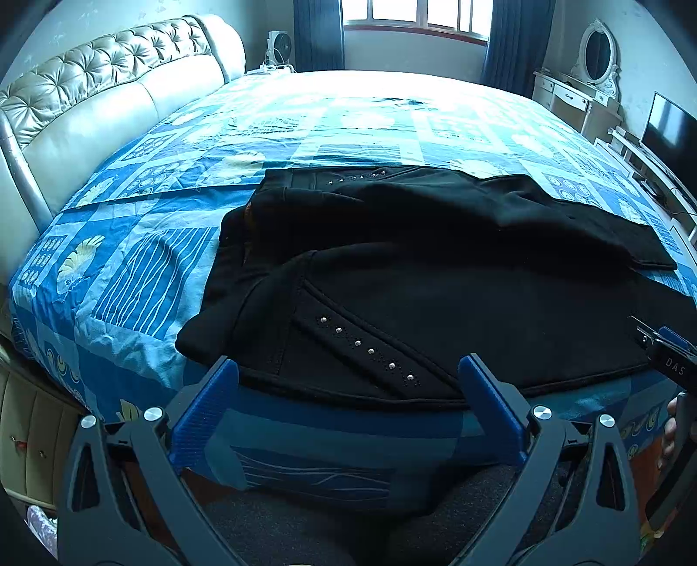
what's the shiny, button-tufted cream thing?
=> the bed's padded headboard
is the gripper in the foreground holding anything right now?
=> No, the jaws are open with nothing gripped between them.
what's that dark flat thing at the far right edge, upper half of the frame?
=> It's a flat-screen TV or monitor.
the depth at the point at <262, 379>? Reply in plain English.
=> The depth of the point at <262, 379> is 17.7 cm.
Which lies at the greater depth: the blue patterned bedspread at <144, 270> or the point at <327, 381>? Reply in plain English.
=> Of the two, the blue patterned bedspread at <144, 270> and the point at <327, 381>, the farther is the blue patterned bedspread at <144, 270>.
